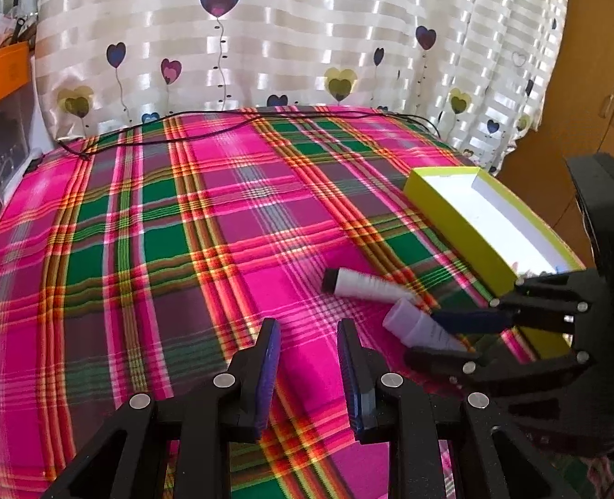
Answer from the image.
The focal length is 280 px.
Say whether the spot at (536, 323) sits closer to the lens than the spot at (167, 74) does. Yes.
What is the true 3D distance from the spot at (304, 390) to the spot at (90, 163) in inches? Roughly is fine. 15
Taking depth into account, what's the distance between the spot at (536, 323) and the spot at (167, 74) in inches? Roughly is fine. 23
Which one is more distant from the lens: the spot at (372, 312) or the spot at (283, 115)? spot at (283, 115)
